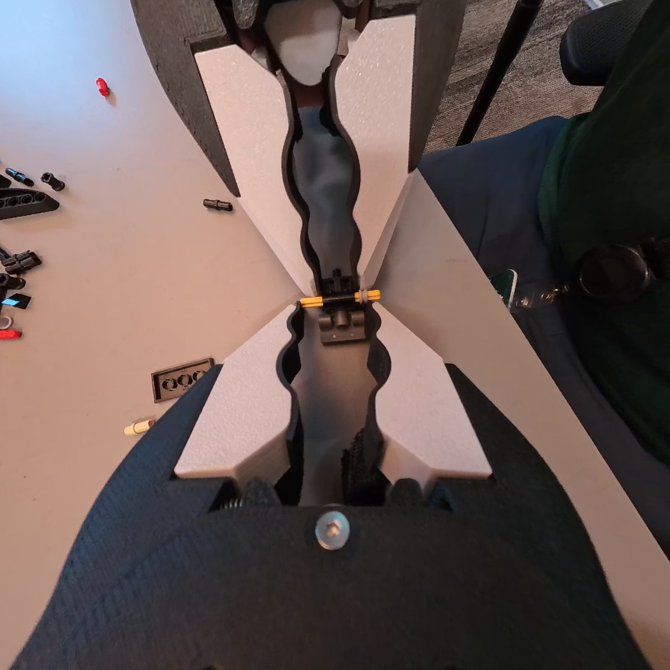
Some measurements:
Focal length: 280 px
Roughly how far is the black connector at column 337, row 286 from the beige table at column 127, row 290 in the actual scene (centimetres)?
approx 12.2 cm
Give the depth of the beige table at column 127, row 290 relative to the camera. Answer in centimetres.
I'd estimate 16.1 cm.
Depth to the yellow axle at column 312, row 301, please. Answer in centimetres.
Around 13.8 cm.
